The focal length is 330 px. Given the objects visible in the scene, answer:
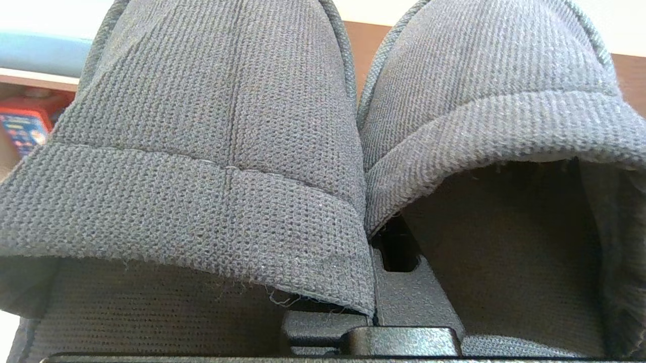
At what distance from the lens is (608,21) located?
0.470 m
